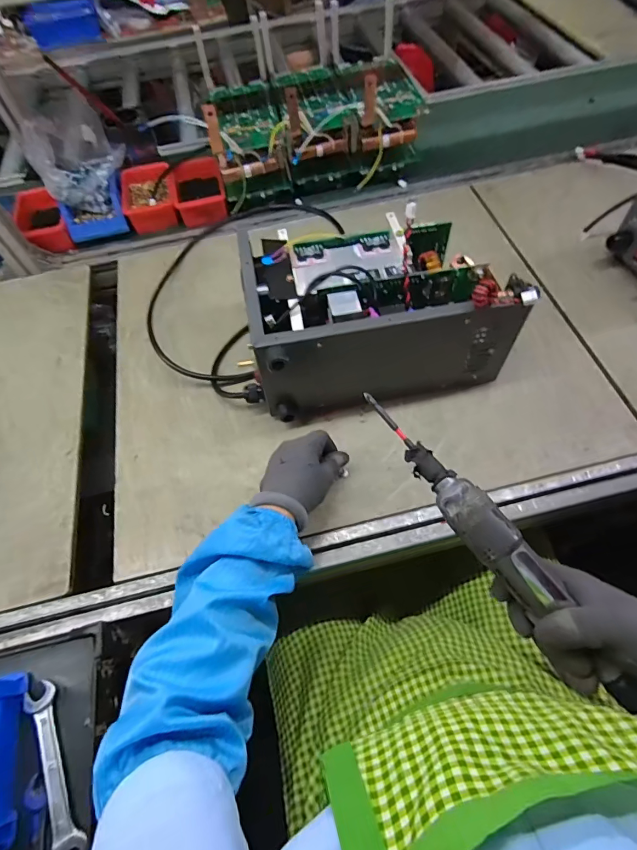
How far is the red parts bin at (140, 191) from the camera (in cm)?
83.9
